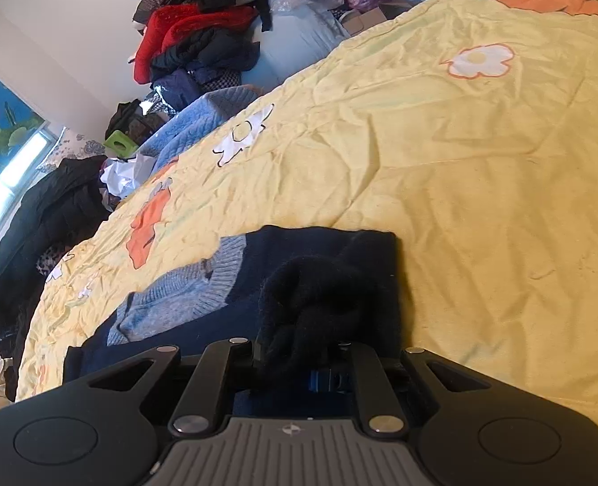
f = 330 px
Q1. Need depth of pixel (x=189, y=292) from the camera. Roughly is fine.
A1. It's about 276 mm away.

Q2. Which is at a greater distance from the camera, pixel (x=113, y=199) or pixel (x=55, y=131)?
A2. pixel (x=55, y=131)

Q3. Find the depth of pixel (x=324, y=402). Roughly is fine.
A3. The camera is 110 mm from pixel (x=324, y=402).

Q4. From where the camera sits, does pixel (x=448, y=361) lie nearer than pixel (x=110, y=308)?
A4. Yep.

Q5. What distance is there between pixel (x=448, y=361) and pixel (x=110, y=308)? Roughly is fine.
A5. Just about 420 mm.

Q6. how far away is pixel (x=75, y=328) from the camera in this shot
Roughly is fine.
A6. 417 mm or so.

